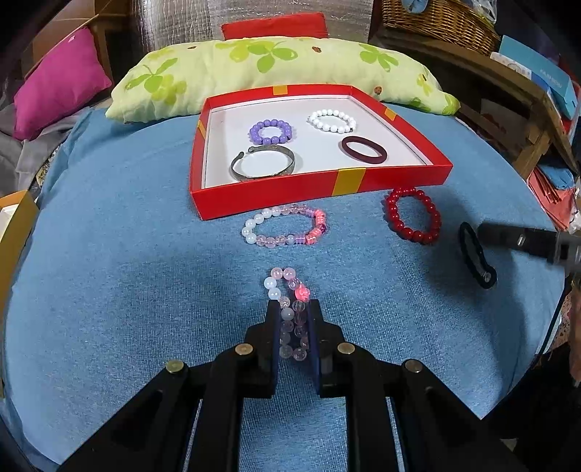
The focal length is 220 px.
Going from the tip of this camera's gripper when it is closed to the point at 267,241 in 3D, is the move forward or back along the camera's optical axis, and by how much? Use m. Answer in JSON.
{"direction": "forward", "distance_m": 0.026}

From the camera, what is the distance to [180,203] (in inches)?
7.26

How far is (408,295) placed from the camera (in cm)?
13.7

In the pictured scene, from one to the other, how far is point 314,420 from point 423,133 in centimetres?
42.3

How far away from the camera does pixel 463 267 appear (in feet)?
0.486

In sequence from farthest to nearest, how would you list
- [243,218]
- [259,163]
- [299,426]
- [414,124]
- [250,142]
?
[414,124] → [250,142] → [259,163] → [243,218] → [299,426]

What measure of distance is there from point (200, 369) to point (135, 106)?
0.424 m

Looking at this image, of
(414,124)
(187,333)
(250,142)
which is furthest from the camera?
(414,124)

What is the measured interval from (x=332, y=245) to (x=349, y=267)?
2.1cm

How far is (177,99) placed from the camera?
0.930 ft

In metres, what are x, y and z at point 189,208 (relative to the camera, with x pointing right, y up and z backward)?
(-0.089, 0.036, -0.180)

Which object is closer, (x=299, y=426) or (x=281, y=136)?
(x=299, y=426)

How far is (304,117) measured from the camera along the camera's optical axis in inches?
10.85

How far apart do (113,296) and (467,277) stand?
0.940 ft

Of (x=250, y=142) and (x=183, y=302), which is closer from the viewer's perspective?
(x=183, y=302)

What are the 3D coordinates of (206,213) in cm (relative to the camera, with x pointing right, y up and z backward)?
(-6.7, 2.8, -16.7)

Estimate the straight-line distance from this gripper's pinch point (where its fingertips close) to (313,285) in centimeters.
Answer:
2.2

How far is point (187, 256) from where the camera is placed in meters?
0.153

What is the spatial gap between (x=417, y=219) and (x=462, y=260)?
2.22 inches

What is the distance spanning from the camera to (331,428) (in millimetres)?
95

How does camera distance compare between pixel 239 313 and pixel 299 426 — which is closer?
pixel 299 426

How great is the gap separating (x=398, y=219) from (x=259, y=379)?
0.156 meters

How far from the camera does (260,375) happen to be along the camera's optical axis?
0.233 feet

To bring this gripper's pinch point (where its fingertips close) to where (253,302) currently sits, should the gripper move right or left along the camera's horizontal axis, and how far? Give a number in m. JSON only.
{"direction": "left", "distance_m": 0.023}

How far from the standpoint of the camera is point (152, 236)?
16.3cm

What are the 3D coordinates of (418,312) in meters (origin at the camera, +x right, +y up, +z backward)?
(0.088, -0.044, -0.131)

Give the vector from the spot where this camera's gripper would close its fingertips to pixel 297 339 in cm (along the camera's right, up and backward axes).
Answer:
(0.5, -1.8, 0.8)
